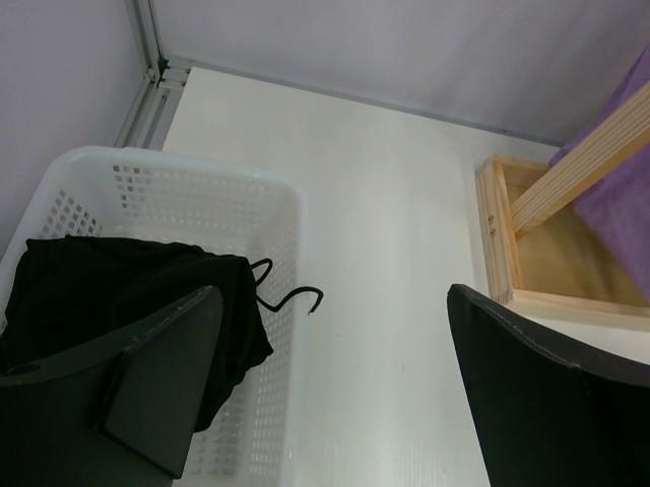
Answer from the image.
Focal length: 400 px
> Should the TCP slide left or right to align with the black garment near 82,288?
My answer: left.
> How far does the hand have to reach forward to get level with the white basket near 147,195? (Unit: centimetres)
Looks like 24.8 centimetres.
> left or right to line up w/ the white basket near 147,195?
I'm going with left.
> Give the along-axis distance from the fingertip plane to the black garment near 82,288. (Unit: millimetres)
110 millimetres from the fingertips.
